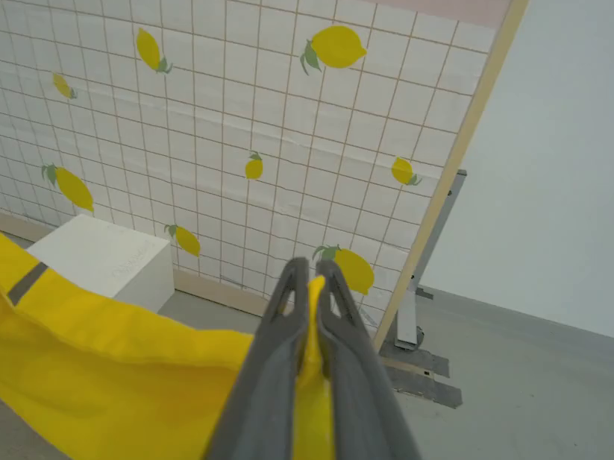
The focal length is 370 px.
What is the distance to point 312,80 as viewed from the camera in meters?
0.52

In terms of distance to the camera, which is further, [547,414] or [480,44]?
[547,414]

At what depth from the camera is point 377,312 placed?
27.90 inches

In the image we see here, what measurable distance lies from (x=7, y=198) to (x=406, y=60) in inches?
35.27

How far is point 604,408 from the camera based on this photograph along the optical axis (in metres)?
0.74

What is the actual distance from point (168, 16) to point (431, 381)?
2.579 ft

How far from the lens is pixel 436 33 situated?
1.474 feet

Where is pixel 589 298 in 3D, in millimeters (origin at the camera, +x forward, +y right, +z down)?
(783, 601, 147)

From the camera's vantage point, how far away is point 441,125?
505 millimetres

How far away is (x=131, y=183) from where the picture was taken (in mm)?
697

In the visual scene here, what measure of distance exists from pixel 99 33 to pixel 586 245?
94.0 cm

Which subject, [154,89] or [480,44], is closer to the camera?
[480,44]

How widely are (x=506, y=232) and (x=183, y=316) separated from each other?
693 millimetres

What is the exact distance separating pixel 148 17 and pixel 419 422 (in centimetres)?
79.8

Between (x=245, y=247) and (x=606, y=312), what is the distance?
0.78 metres

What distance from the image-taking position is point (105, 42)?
55.7 centimetres

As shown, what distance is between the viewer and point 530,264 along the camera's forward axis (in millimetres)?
773

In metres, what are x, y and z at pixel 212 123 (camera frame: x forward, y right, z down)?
(0.586, -0.149, -0.169)

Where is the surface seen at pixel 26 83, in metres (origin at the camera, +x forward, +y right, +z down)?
(0.634, -0.497, -0.260)

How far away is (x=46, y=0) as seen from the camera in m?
0.54

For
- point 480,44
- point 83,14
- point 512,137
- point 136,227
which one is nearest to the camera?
point 480,44

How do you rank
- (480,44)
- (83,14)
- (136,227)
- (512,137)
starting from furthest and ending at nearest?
(136,227), (512,137), (83,14), (480,44)

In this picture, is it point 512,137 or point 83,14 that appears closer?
point 83,14
